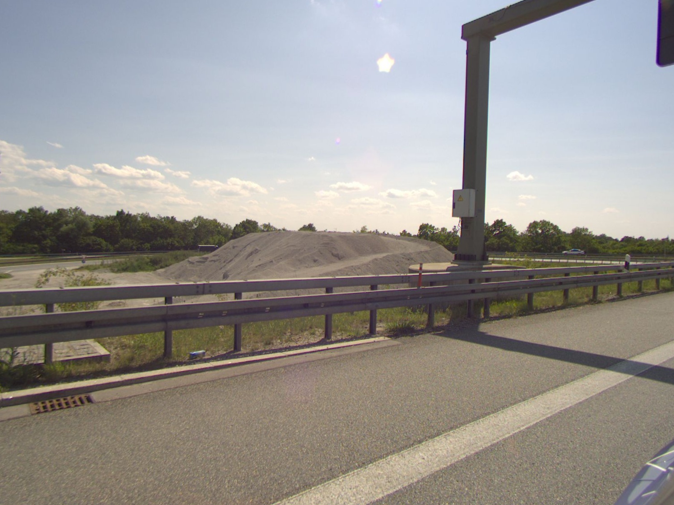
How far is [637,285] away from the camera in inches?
668

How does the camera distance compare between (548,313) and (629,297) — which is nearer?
(548,313)

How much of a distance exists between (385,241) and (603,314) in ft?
210

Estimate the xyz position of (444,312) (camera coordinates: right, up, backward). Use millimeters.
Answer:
(2423, -1313, -10441)

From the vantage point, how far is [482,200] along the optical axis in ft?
41.9

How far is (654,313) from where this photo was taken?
10.6 meters

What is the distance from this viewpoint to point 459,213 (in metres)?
12.6

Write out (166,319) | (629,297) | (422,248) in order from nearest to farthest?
(629,297)
(166,319)
(422,248)

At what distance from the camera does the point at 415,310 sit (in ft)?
36.7

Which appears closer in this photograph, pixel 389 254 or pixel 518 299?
pixel 518 299

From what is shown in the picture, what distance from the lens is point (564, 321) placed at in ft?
30.2

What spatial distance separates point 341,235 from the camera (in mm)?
68284

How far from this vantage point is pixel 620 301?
12672mm

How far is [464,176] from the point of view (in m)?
12.8

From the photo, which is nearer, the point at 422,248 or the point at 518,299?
the point at 518,299

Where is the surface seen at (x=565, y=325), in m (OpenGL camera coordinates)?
(4.21, -1.30, -8.65)

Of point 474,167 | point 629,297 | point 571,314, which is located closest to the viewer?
point 571,314

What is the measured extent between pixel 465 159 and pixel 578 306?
463 centimetres

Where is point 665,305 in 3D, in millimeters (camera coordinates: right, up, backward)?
(8284, -1283, -12032)

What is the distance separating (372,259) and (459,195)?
4573cm

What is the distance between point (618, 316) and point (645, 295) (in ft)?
19.1

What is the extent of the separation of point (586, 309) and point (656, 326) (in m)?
2.17

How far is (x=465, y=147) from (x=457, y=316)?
5.14 metres
